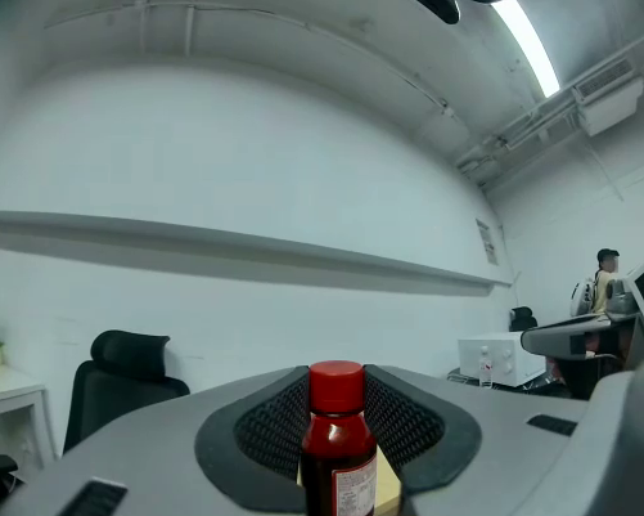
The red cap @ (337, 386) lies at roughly 9.3 cm from the camera.
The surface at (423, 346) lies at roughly 113.7 cm from the camera.
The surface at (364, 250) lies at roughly 99.6 cm from the camera.
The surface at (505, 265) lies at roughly 195.8 cm from the camera.
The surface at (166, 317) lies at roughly 67.9 cm from the camera.
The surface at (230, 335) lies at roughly 76.0 cm from the camera.
